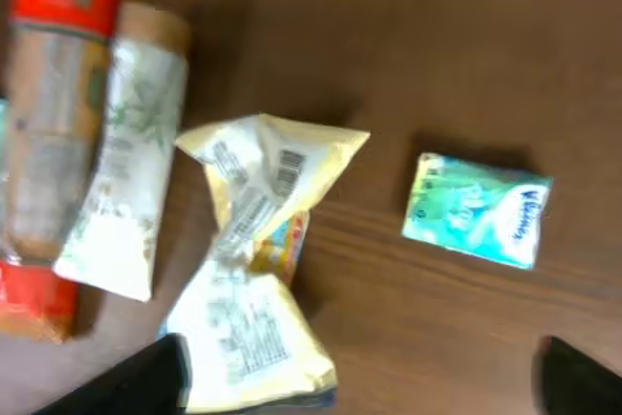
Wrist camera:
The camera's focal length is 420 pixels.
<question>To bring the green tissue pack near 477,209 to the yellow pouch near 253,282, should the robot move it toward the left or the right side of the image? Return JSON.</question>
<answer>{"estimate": "left"}</answer>
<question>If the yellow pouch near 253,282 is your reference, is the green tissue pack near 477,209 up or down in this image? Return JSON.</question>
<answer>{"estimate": "up"}</answer>
